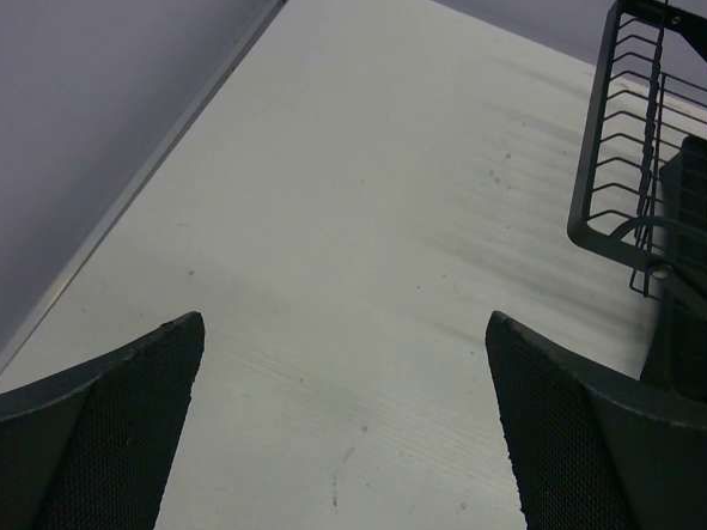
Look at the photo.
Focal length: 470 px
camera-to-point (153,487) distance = 11.6 cm
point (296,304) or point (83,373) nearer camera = point (83,373)
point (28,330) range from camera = 37.3 cm
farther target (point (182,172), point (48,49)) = point (182,172)
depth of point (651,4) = 38.5 cm
